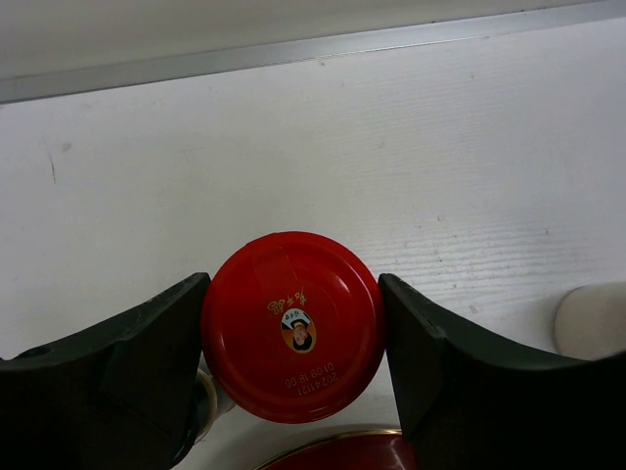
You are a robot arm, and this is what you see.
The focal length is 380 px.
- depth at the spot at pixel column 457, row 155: 281 mm.
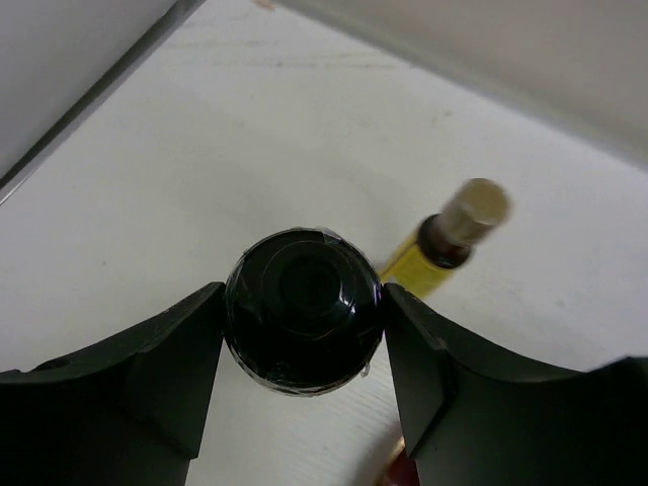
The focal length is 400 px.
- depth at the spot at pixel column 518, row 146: 419 mm.
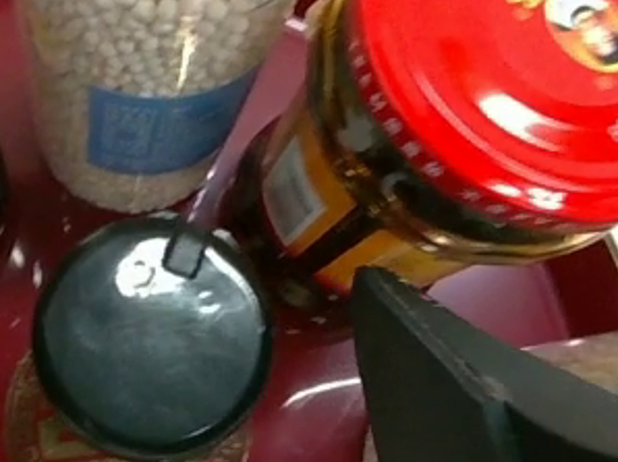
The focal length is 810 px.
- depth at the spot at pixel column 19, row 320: 226 mm.
